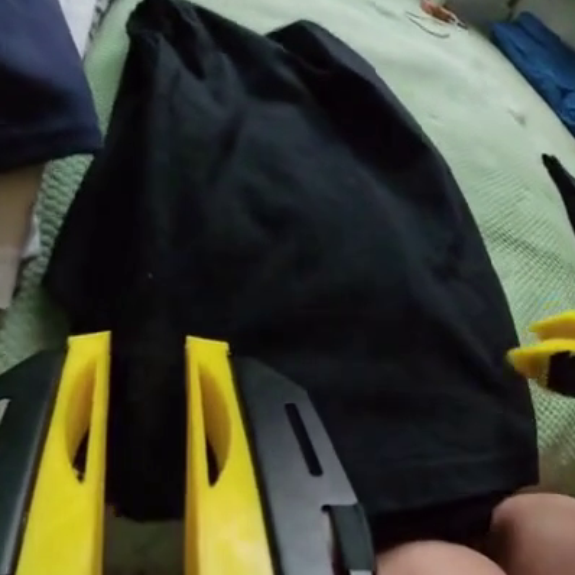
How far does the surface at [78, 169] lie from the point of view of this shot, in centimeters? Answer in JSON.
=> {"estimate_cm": 22.6}
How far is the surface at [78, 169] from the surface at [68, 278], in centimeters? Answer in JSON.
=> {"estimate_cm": 8.1}
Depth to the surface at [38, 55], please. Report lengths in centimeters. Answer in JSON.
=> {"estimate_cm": 15.9}
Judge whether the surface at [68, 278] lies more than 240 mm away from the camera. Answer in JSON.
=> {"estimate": false}
